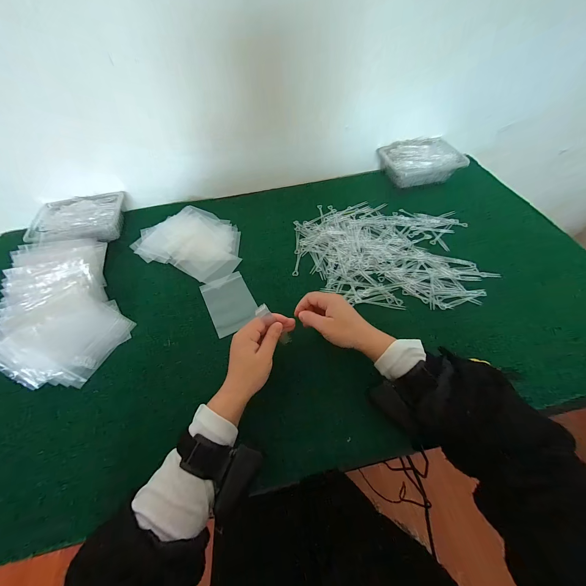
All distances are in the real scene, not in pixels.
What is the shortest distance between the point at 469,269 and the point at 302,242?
12.67 inches

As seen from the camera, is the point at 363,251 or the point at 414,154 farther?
the point at 414,154

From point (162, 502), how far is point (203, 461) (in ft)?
0.159

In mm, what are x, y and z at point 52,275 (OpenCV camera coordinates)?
(-408, -29, 435)

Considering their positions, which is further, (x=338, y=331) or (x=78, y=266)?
(x=78, y=266)

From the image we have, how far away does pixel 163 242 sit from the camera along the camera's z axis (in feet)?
1.770

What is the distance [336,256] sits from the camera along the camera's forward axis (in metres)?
0.512

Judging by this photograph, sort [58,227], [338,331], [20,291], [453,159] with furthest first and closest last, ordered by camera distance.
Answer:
[453,159]
[58,227]
[20,291]
[338,331]

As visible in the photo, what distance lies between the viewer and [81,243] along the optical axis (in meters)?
0.486

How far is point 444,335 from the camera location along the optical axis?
16.56 inches

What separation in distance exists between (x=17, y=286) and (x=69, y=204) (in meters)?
0.233

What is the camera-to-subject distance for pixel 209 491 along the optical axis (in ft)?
0.948

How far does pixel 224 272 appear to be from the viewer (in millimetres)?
507

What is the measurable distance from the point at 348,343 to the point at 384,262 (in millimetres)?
223

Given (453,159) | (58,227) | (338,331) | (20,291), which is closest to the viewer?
(338,331)

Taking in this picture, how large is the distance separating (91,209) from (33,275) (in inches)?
7.46

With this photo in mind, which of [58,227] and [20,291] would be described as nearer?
[20,291]

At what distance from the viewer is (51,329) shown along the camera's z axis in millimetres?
390

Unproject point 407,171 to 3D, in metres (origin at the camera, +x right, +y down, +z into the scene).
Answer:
(0.260, -0.276, 0.585)

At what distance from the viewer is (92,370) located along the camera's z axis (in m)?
0.407

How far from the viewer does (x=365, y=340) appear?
33.6 centimetres

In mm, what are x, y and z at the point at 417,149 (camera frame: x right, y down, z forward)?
(294, -339, 607)

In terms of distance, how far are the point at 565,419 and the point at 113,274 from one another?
179.6 centimetres
